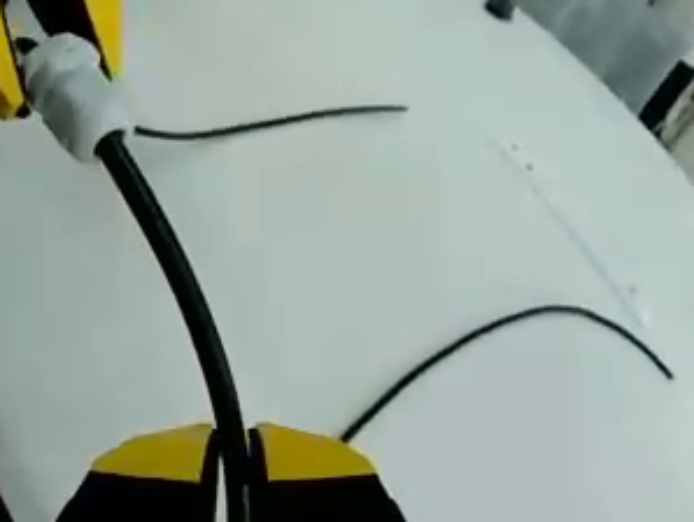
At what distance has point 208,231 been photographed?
1.106ft

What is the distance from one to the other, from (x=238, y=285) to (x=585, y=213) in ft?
1.530

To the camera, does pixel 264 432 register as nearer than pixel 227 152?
Yes

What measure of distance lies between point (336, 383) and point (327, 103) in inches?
11.35

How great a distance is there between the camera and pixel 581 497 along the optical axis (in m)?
0.346

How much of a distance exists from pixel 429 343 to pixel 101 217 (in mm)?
253

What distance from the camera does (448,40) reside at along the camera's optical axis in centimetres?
71.0

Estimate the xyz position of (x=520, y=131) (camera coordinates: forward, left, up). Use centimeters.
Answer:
(62.6, -24.2, 16.2)

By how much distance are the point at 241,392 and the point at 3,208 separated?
7.92 inches

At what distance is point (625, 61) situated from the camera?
3.252 feet

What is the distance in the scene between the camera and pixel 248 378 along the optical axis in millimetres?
292

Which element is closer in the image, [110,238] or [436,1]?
[110,238]

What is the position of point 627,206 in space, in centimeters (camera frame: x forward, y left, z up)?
(65.6, -43.1, 6.2)

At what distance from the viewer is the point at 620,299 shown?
51.3cm

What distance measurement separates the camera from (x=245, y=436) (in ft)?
0.376

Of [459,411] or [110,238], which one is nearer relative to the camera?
[110,238]

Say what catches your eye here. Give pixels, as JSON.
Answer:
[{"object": "cable", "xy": [175, 262]}]

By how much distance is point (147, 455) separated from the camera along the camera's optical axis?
0.279ft
